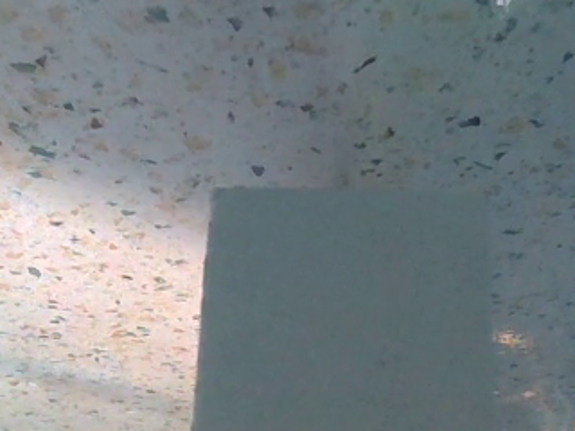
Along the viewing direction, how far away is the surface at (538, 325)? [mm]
About 175 millimeters.
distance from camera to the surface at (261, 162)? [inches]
About 4.6 inches.
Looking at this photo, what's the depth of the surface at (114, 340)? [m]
About 0.192 meters.
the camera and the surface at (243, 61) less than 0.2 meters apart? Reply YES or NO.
YES.
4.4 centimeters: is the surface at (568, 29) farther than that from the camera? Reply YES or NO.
YES.
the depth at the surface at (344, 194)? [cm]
About 7.5 centimeters.
